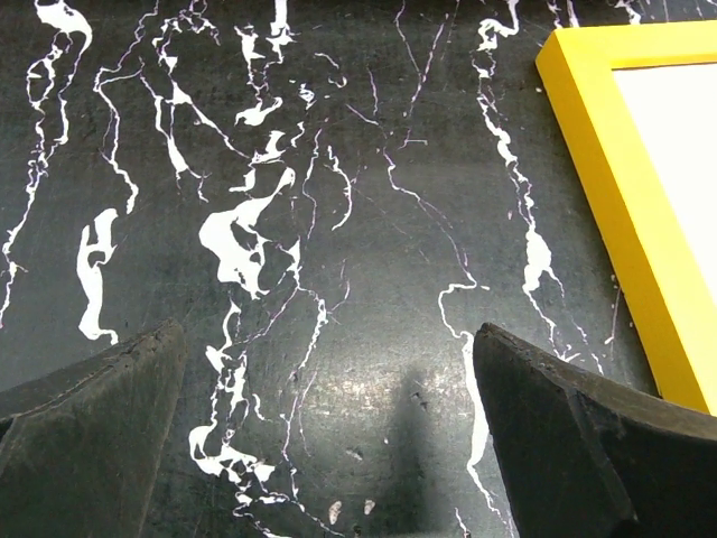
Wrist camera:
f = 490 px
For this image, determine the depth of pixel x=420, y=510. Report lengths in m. 0.166 m.
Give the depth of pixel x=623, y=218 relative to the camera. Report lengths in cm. 20.2 cm.
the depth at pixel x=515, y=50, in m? 0.248 m.
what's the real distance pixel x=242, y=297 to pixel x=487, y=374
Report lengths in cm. 9.4 cm.
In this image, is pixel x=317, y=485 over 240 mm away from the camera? No.
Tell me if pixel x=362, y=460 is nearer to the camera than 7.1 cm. No.
